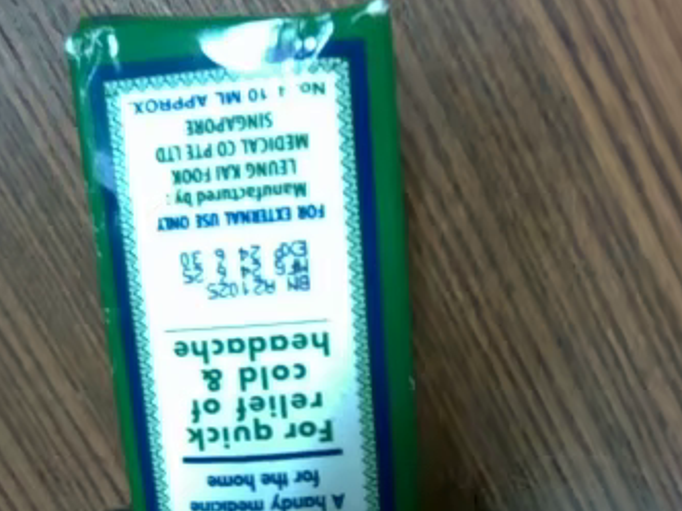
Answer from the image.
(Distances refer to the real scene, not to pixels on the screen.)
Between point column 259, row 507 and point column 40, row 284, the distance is 1.9 inches.
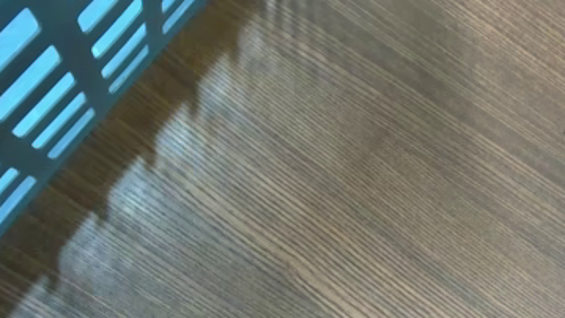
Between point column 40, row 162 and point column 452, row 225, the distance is 8.2 inches.
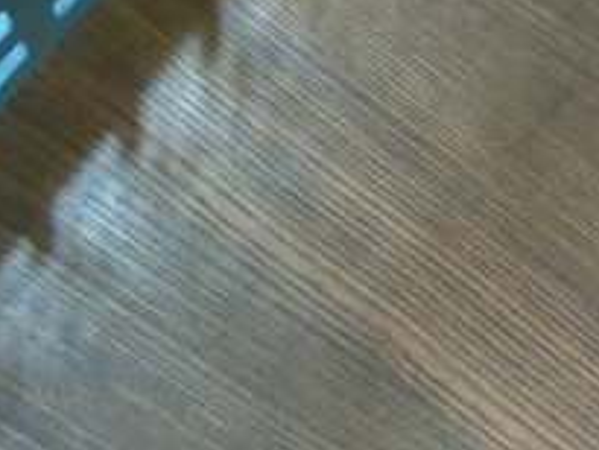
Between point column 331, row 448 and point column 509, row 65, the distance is 4.9 inches.
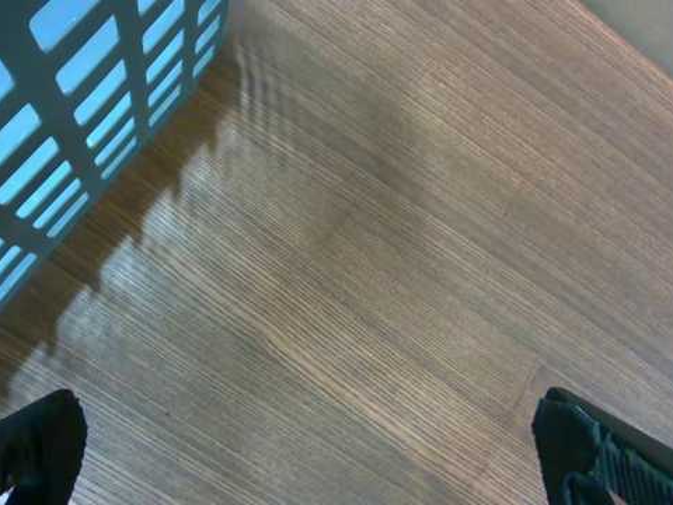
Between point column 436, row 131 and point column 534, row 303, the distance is 5.5 inches.
